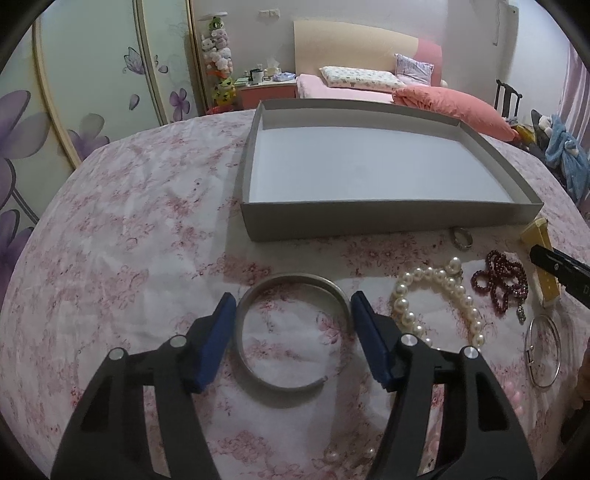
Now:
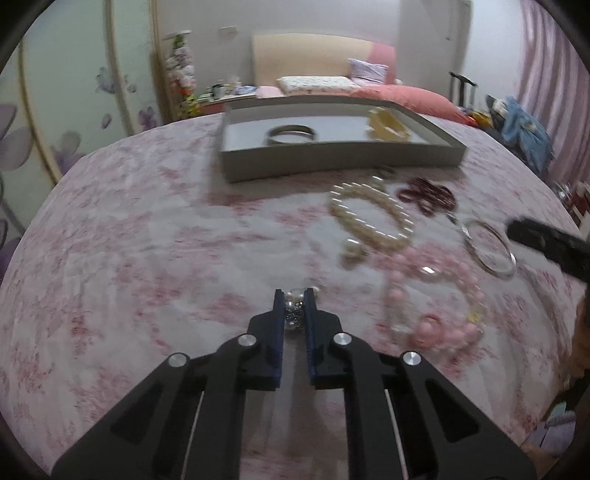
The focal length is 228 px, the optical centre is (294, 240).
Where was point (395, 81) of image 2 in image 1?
[441, 83]
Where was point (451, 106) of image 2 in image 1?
[500, 118]
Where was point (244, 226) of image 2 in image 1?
[272, 331]
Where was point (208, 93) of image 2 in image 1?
[246, 77]
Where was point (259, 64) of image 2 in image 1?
[300, 50]
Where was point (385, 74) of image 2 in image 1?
[430, 73]
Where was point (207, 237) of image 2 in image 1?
hidden
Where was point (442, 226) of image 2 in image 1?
[510, 330]
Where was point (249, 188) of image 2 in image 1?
[282, 257]
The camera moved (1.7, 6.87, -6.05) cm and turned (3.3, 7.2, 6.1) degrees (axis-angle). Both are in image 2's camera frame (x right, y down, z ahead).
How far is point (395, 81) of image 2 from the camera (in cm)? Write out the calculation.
Match in image 1: (441, 83)
Lens distortion: too large to triangulate
Estimated depth: about 182.0 cm
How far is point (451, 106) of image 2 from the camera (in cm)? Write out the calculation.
Match in image 1: (500, 118)
Lens distortion: too large to triangulate
Estimated depth: about 100.0 cm
